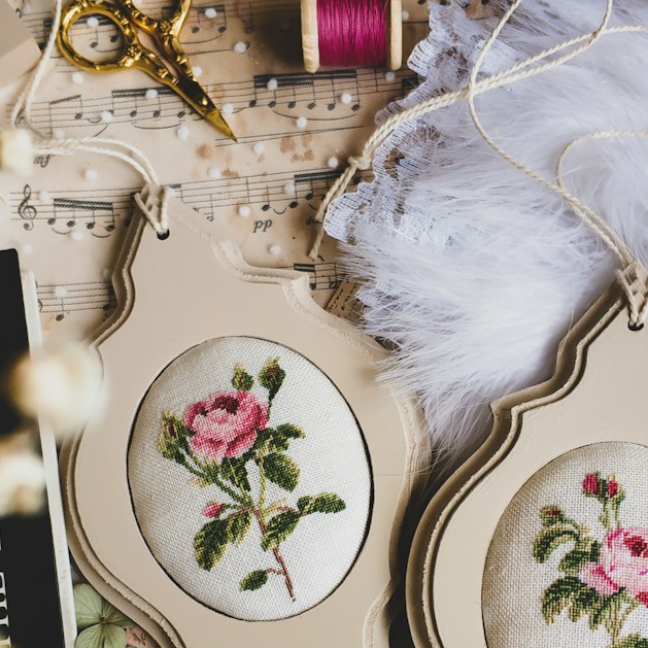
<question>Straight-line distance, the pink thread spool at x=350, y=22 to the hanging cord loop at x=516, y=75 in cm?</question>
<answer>~7.0 centimetres.</answer>
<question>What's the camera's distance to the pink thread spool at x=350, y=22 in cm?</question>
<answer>~54.9 centimetres.</answer>
